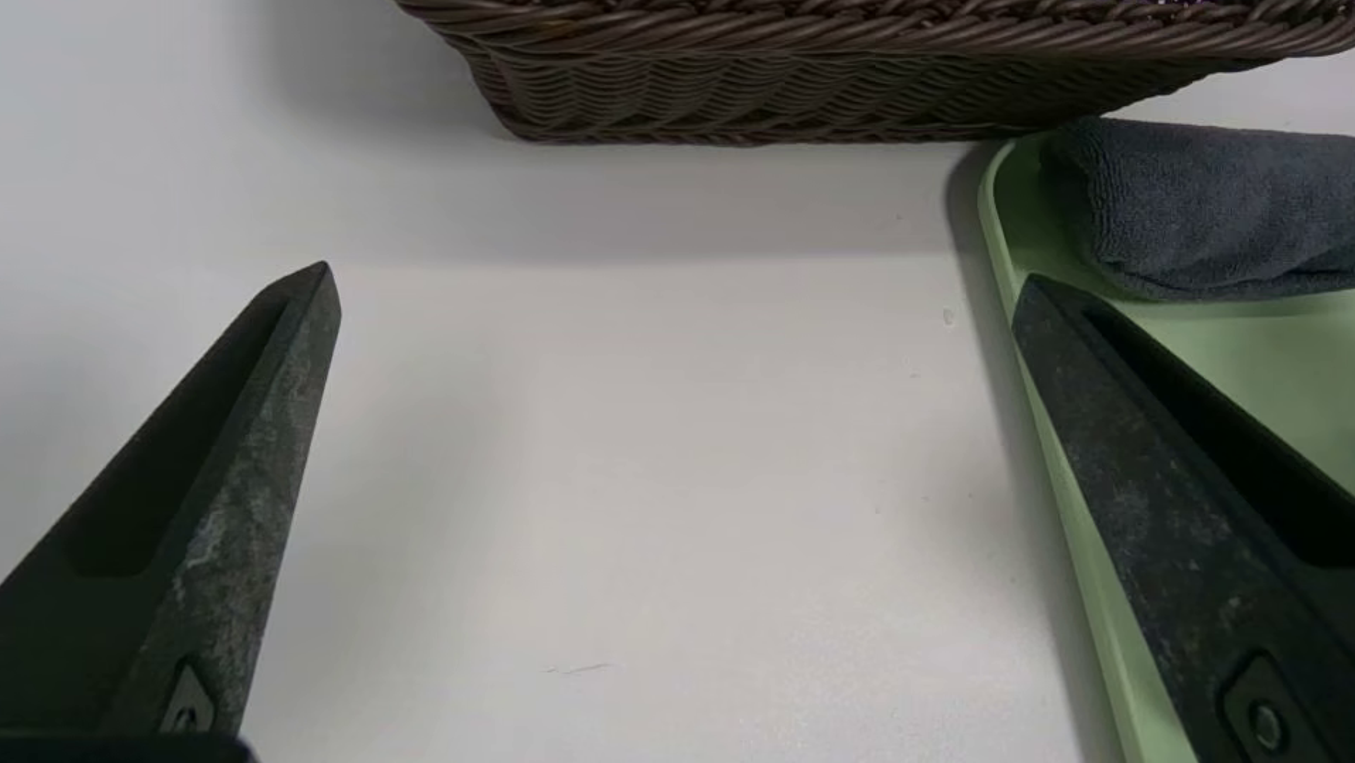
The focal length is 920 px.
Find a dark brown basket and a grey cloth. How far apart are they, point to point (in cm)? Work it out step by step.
Dark brown basket: pixel (877, 29), depth ≈ 23.4 cm
Grey cloth: pixel (1217, 213), depth ≈ 28.6 cm
Gap across the image ≈ 13.0 cm
Depth gap = 28.6 - 23.4 = 5.2 cm
Total distance = sqrt(gap across the image^2 + depth gap^2) = sqrt(13.0^2 + 5.2^2) = 14.0 cm
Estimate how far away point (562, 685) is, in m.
0.25
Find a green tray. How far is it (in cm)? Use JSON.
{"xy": [1342, 365], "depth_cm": 31.8}
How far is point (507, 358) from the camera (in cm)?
29.1
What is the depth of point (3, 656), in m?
0.07
